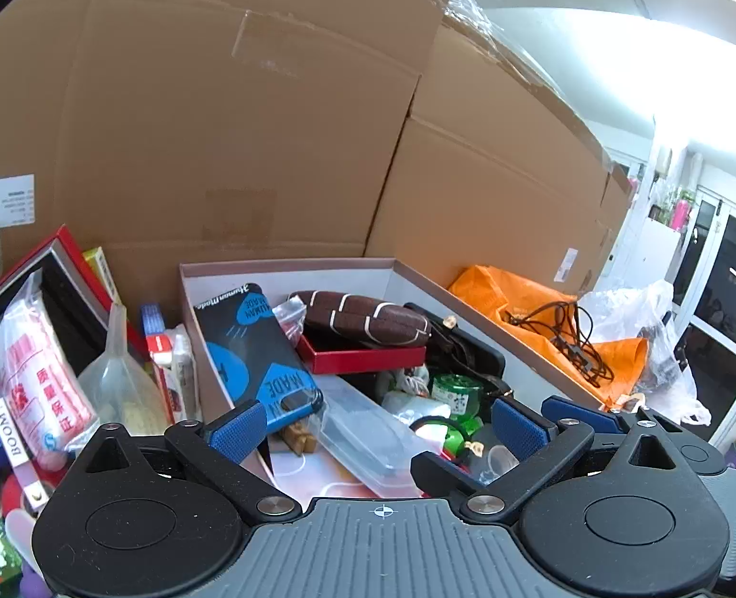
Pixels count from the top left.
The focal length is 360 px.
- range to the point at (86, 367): 0.194 m.
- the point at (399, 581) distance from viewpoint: 0.040 m.
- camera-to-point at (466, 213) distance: 0.489 m.
